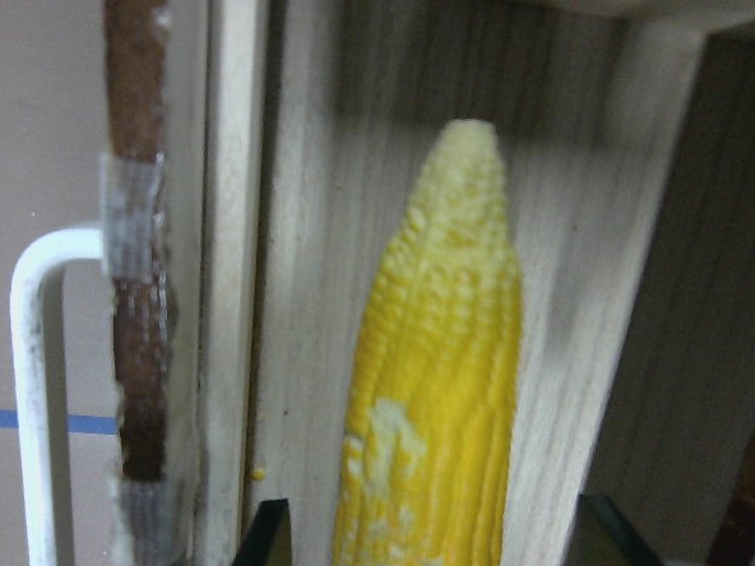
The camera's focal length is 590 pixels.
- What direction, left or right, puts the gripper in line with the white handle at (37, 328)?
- I'd say left.
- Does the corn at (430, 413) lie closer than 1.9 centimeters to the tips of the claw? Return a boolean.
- false
